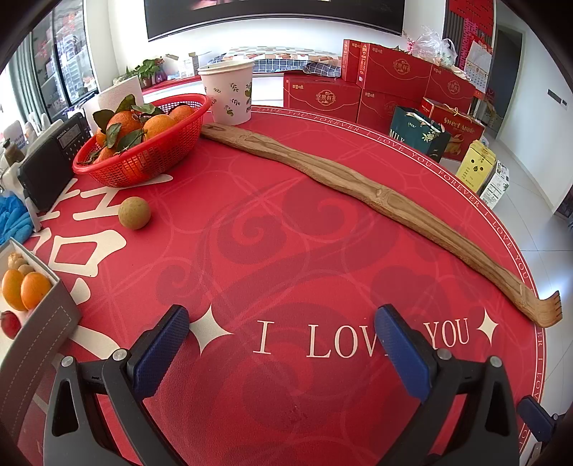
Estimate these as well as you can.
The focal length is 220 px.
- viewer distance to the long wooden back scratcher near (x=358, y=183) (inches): 6
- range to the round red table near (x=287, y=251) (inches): 5
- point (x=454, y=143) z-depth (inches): 36
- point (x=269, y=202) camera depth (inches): 6
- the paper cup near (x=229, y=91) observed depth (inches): 8
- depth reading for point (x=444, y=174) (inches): 8
